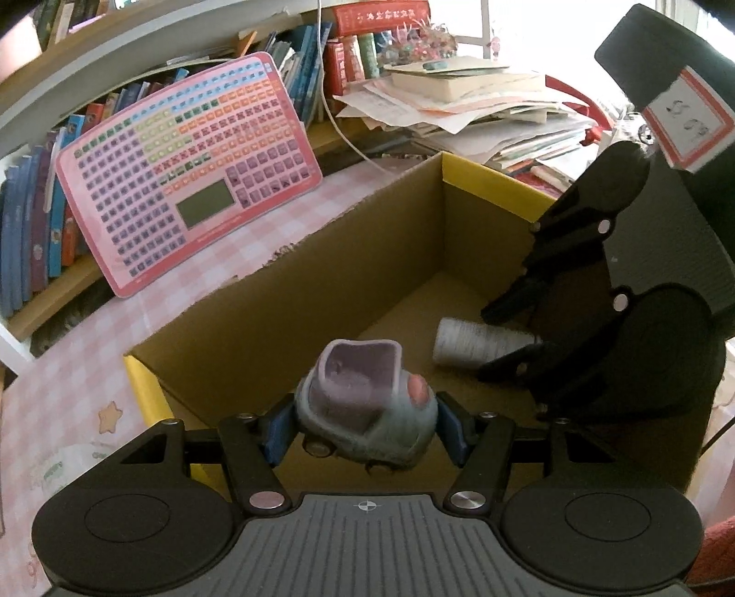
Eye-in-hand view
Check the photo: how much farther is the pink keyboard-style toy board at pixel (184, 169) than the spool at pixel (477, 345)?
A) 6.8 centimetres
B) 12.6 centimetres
B
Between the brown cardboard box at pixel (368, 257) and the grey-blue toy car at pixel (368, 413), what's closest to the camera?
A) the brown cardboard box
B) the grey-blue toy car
B
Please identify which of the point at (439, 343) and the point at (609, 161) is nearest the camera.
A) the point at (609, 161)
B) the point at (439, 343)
A
